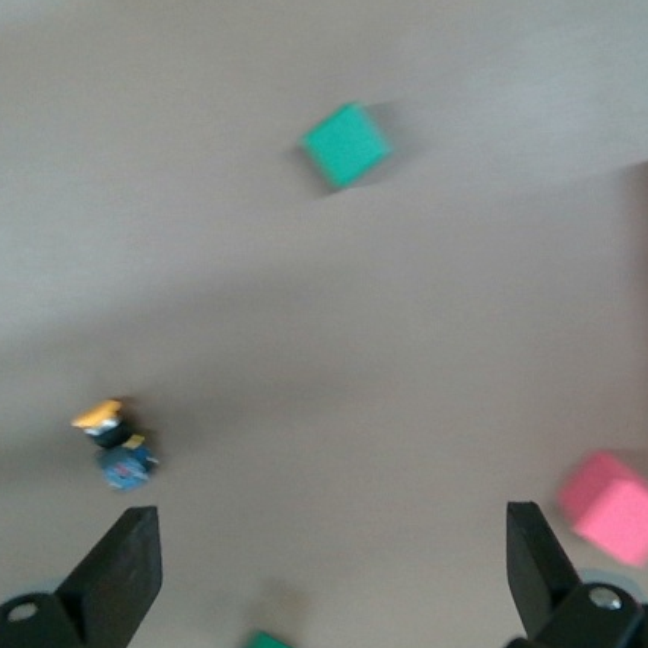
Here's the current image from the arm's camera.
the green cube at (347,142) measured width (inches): 2.1
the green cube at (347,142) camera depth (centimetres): 44.8
